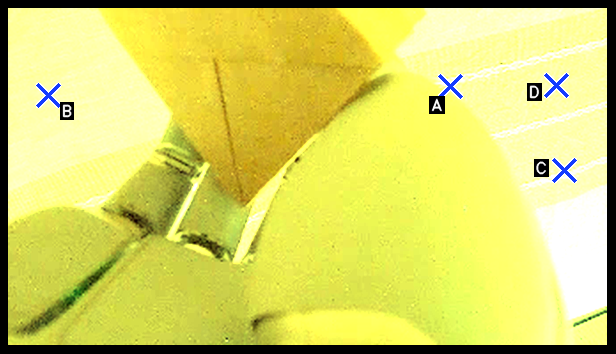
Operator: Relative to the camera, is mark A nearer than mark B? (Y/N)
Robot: N
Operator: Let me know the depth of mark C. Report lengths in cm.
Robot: 73.6
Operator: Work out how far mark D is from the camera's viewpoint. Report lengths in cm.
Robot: 67.7
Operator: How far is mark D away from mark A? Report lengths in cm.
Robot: 20.8
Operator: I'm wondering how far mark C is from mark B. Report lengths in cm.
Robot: 85.6
